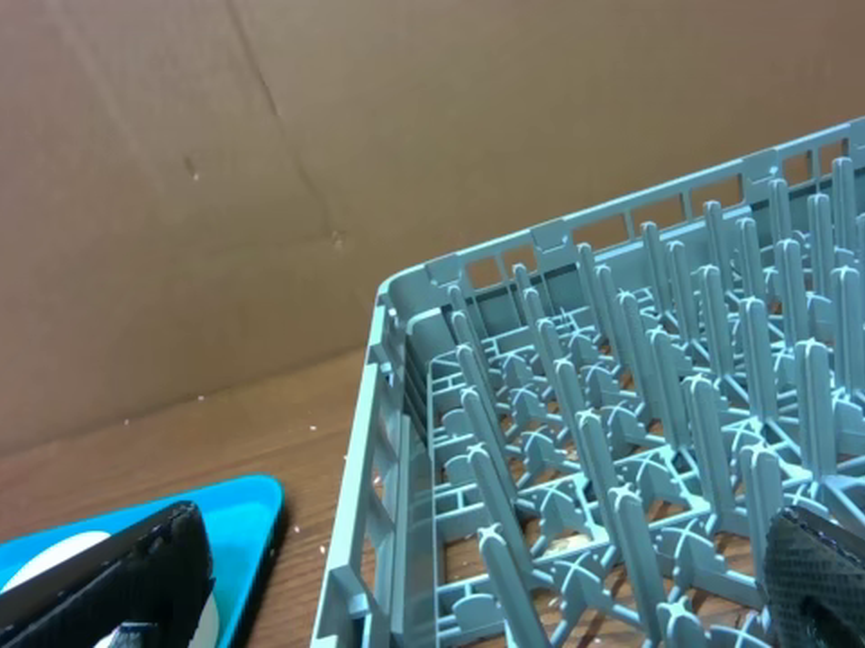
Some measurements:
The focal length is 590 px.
Query: In which direction and by how much should the end effector translate sideways to align with the dish rack at [844, 384] (mm)?
Result: 207 millimeters right
Query: What depth would a depth sensor at the camera report for the dish rack at [844, 384] (mm)?
Result: 337 millimeters
